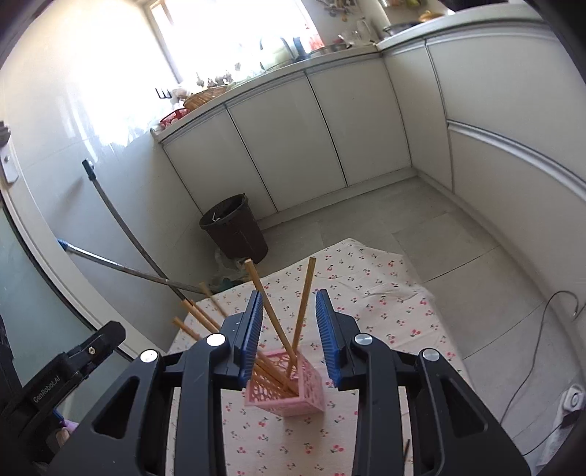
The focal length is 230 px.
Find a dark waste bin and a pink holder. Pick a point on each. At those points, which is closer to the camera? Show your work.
Dark waste bin: pixel (230, 223), depth ~ 93.9 cm
Pink holder: pixel (310, 400), depth ~ 22.5 cm
Depths: 22.5 < 93.9
Closer to the camera: pink holder
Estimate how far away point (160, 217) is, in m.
0.87
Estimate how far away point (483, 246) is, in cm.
60.6
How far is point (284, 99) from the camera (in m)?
0.89
